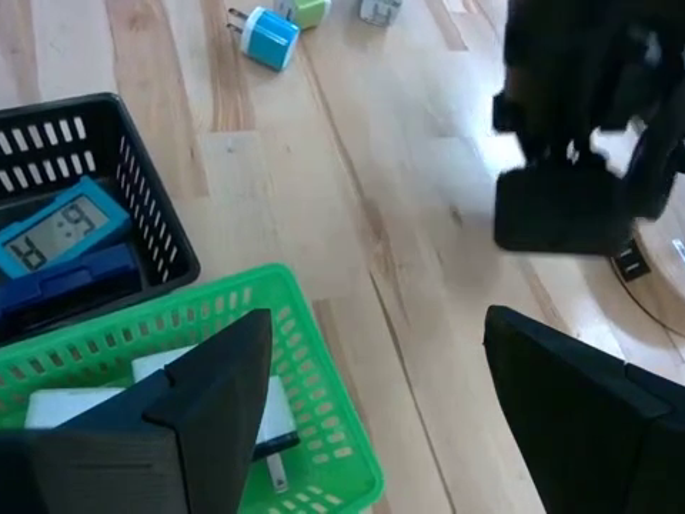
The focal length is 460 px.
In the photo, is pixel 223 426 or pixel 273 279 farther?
pixel 273 279

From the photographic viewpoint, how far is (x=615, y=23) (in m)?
0.20

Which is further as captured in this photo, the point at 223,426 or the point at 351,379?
the point at 351,379

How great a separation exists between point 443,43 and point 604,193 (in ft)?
0.90

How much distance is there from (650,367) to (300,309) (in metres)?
0.28

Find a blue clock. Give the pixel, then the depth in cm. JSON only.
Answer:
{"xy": [47, 234], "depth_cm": 23.7}

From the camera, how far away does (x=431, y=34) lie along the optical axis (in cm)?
42.7

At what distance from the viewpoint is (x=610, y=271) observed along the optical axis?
36.9 centimetres

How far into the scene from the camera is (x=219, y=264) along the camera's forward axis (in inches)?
10.74

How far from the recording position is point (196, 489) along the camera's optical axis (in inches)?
2.55

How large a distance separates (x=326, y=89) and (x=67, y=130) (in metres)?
0.19

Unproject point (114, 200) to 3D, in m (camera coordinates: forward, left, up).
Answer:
(0.250, 0.122, 0.030)

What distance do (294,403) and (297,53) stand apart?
0.27 metres

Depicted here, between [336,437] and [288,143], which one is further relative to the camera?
[288,143]

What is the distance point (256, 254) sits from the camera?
282 mm

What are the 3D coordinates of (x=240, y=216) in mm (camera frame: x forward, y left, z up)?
(290, 63, 25)

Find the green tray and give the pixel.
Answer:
(104, 386)

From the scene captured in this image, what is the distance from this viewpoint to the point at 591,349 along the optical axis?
0.08 metres

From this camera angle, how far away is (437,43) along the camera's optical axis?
1.389 feet
